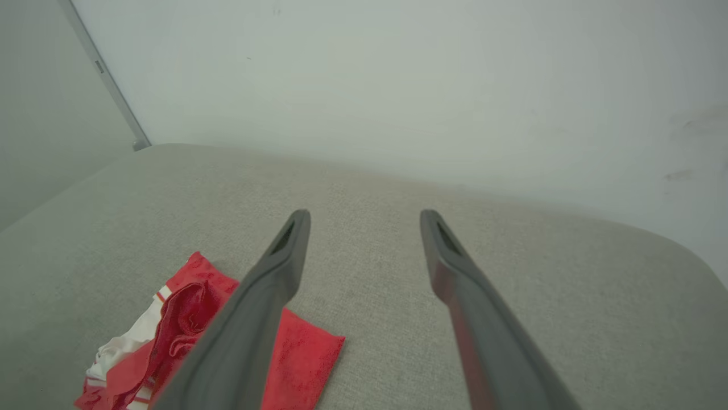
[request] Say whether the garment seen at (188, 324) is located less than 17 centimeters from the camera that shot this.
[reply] no
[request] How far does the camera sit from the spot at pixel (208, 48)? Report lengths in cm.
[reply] 66.5 centimeters
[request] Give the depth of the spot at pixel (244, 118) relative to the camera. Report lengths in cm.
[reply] 75.1 centimeters
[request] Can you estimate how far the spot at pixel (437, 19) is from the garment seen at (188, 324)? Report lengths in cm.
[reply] 53.5 centimeters
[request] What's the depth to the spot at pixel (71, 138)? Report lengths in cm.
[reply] 81.8 centimeters
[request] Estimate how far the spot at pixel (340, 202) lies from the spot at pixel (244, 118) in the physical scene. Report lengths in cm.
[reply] 47.8 centimeters
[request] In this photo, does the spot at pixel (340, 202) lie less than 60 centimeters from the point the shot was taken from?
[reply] yes
